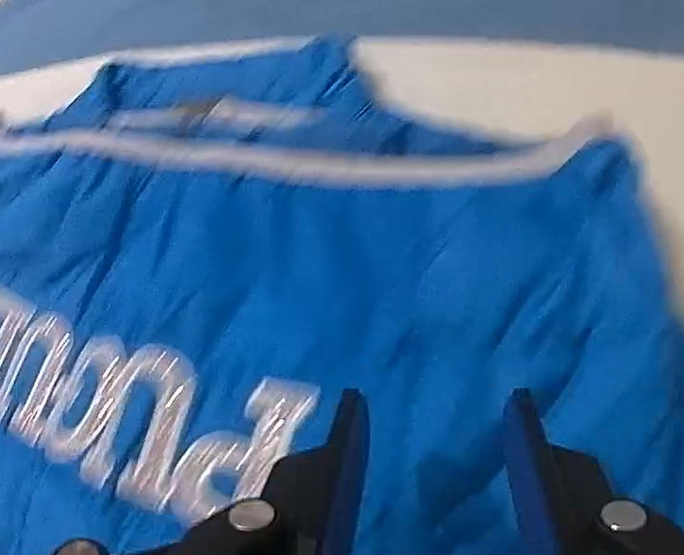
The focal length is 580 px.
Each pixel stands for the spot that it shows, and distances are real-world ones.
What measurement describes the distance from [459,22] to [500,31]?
0.072 feet

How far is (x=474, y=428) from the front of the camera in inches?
7.09

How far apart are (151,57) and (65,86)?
3.19 inches

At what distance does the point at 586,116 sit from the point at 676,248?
0.071 metres

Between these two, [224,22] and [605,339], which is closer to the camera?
[605,339]

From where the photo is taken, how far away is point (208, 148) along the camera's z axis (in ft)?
0.870

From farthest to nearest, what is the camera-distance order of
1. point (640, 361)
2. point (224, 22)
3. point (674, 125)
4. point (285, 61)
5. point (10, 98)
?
1. point (10, 98)
2. point (224, 22)
3. point (285, 61)
4. point (674, 125)
5. point (640, 361)

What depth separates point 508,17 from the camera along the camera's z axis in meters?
0.258

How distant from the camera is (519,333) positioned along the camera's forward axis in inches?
7.40

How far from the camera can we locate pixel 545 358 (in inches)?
7.17

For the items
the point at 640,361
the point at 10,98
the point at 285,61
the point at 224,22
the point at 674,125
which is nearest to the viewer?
the point at 640,361

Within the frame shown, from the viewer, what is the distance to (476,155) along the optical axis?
0.226 metres

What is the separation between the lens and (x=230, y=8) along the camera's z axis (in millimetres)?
326

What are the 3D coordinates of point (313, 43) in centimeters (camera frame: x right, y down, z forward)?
(-1.7, -11.6, 27.2)

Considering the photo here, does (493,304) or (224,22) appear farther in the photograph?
(224,22)

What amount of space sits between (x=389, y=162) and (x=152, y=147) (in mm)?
124

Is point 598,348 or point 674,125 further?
point 674,125

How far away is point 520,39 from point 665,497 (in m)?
0.211

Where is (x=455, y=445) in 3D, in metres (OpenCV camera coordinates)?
(0.036, 0.055, 0.180)

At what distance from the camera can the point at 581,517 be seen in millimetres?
78

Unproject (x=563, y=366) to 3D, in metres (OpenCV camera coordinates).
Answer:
(0.072, 0.030, 0.180)

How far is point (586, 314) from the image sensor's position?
18.2 centimetres

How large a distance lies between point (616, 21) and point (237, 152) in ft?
0.629
